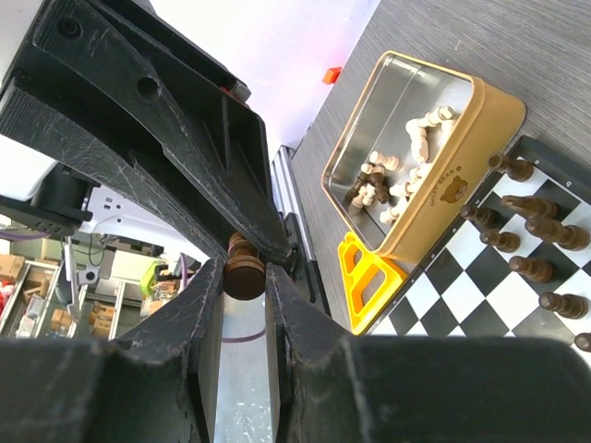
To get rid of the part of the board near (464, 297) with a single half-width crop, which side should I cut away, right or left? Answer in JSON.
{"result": "right"}
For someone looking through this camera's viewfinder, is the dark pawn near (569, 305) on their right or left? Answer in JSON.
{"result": "right"}
